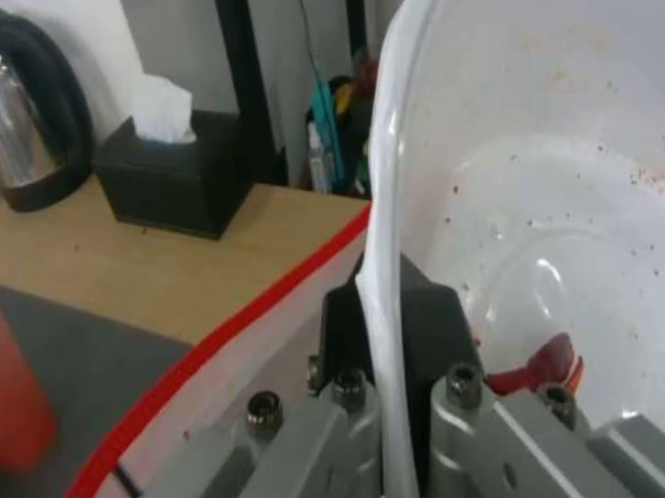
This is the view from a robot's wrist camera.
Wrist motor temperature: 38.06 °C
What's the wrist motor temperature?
38.06 °C
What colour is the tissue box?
The tissue box is black.
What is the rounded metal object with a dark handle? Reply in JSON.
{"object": "kettle"}
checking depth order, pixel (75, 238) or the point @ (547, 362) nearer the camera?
Weighing pixel (75, 238) against the point @ (547, 362) for camera distance, the nearer is the point @ (547, 362).
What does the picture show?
A robot's gripper holds the rim of a white container with red scraps inside, near a table with a tissue box and a kettle.
